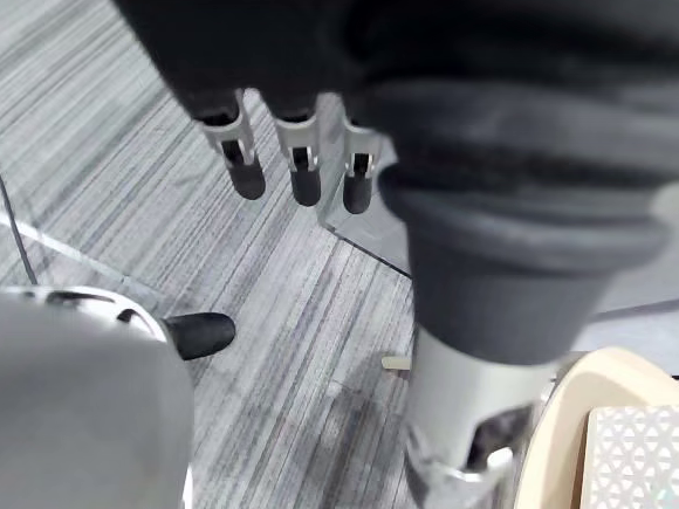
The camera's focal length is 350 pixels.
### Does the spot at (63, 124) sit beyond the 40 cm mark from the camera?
yes

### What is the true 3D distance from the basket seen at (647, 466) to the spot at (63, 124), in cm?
Looks like 84.6 cm.

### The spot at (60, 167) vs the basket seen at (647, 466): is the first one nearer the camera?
no

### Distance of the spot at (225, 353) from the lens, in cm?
I'd say 58.5 cm.

